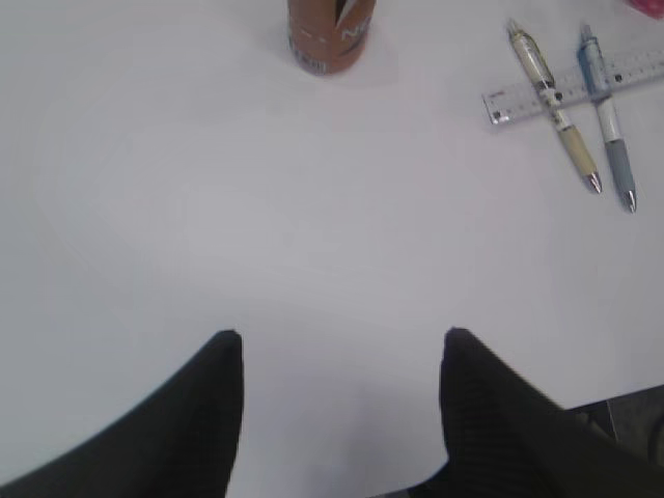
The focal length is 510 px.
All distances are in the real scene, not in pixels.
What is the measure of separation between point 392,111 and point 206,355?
0.312 metres

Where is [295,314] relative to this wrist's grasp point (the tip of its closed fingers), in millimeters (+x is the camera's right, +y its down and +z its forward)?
(-29, 27, 241)

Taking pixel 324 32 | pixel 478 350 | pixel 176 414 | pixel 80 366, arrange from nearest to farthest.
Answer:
1. pixel 176 414
2. pixel 478 350
3. pixel 324 32
4. pixel 80 366

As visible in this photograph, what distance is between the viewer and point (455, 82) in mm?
390

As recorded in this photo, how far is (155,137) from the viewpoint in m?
0.371

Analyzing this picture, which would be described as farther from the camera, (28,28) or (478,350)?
(28,28)

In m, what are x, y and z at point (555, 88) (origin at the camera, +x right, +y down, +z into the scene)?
(0.167, -0.107, 0.387)

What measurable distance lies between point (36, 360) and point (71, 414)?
0.142ft

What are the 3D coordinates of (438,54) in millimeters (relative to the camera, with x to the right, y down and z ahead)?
(81, -136, 392)

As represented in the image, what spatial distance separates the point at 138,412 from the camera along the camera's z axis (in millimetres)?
84

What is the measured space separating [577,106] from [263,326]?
28.9cm

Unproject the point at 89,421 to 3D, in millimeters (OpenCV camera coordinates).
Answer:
(-163, 127, 345)

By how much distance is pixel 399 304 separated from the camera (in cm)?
36.7

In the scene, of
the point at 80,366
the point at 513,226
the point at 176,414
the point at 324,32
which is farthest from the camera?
the point at 513,226

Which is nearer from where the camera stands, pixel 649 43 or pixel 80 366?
pixel 80 366

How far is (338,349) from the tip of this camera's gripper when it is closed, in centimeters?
24.5

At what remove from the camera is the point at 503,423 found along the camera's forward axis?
0.081 m

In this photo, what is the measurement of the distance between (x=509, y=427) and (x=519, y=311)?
0.314 m

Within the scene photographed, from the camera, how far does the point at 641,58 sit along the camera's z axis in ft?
1.317

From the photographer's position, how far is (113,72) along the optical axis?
37.6cm

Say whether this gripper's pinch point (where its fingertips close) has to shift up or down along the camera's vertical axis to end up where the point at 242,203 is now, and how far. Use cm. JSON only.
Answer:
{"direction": "up", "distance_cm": 5.2}

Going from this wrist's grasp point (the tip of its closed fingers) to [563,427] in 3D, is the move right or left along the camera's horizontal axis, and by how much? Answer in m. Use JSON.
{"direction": "right", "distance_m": 0.033}

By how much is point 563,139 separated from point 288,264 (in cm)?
22.6

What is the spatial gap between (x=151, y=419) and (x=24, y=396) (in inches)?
12.91

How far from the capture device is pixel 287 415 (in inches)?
13.91

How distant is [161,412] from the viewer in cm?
8.3
